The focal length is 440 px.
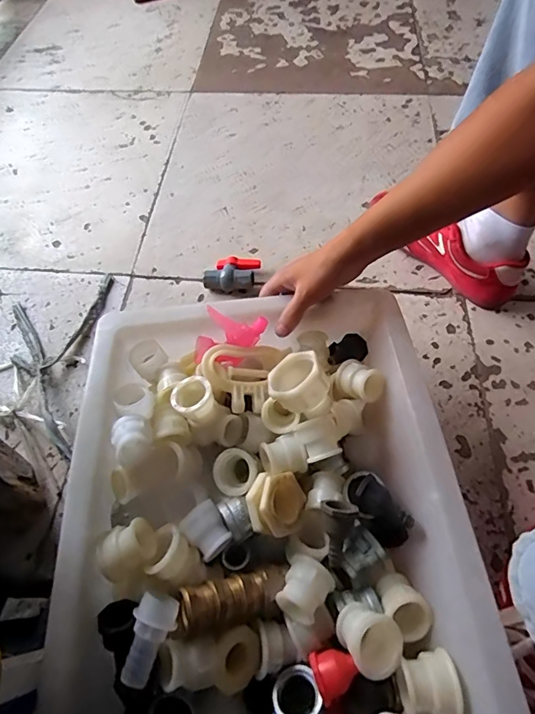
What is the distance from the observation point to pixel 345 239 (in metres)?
0.451

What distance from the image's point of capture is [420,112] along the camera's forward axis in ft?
2.759

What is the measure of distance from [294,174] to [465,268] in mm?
344

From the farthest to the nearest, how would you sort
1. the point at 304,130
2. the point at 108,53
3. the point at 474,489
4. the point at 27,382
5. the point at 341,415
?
the point at 108,53 > the point at 304,130 > the point at 27,382 > the point at 474,489 > the point at 341,415

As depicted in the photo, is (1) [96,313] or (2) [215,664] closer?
(2) [215,664]

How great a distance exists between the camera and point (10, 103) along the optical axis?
0.896 meters

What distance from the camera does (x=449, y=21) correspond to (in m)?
0.999

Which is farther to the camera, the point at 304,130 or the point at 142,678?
the point at 304,130

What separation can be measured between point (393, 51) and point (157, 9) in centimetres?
61.7

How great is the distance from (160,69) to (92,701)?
1089 mm

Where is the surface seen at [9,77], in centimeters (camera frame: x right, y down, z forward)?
(-60.6, -65.7, 94.9)

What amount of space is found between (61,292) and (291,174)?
0.441 metres

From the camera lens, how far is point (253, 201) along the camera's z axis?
29.15 inches

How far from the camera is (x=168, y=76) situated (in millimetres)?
923

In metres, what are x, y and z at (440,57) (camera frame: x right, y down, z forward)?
(0.387, -0.668, 0.927)

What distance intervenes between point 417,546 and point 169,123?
840 millimetres

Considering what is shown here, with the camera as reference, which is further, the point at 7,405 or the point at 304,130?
the point at 304,130

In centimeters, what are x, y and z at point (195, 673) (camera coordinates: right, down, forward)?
(-5.7, 24.2, 37.9)

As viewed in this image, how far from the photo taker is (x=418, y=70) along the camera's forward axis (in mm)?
904

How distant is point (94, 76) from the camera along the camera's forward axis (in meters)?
0.932

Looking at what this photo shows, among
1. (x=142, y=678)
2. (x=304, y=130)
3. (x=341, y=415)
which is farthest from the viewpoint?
(x=304, y=130)

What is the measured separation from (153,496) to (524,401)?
1.509ft

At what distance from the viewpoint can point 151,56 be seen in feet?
3.161
